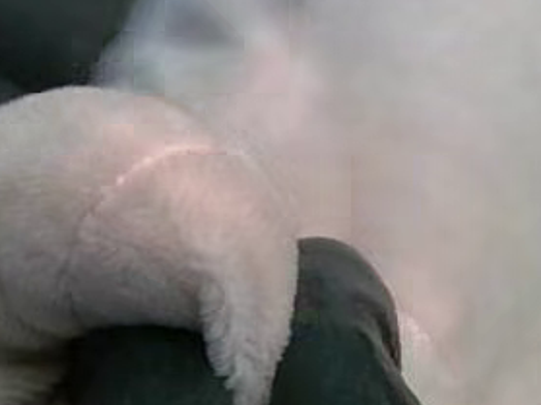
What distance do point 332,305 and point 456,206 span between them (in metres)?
0.059

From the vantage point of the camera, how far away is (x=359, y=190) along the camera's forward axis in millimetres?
122

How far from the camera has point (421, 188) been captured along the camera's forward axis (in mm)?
126

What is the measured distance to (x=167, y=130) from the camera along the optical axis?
0.245ft

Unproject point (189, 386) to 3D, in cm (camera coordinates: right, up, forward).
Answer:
(-0.7, -1.5, 6.2)

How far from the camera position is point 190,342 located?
6.6 centimetres

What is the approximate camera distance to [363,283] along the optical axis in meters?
0.080

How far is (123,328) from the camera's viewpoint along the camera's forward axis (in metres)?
0.069

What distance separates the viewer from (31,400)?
8.0 centimetres

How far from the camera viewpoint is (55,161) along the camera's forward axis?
0.071 m

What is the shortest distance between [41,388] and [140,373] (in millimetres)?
22

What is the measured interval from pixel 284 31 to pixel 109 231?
9.6cm

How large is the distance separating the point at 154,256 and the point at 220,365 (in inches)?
0.41

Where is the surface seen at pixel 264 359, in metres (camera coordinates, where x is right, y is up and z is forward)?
(-0.001, -0.013, 0.065)

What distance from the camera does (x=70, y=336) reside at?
0.238 ft

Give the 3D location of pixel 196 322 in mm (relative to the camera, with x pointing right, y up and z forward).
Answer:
(-6, -10, 65)
